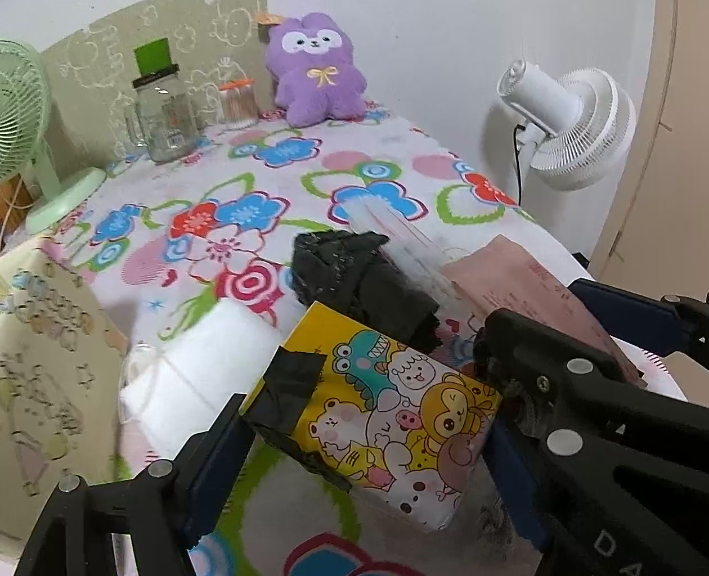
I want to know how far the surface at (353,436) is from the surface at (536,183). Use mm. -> 1002mm
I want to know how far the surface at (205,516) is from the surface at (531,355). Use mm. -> 100mm
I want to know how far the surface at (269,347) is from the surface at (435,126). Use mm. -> 678mm
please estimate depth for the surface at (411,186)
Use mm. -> 310mm
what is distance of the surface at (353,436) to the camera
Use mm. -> 94mm
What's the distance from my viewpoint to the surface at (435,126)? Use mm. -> 680mm
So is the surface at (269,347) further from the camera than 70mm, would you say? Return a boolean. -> true
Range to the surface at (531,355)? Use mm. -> 92mm
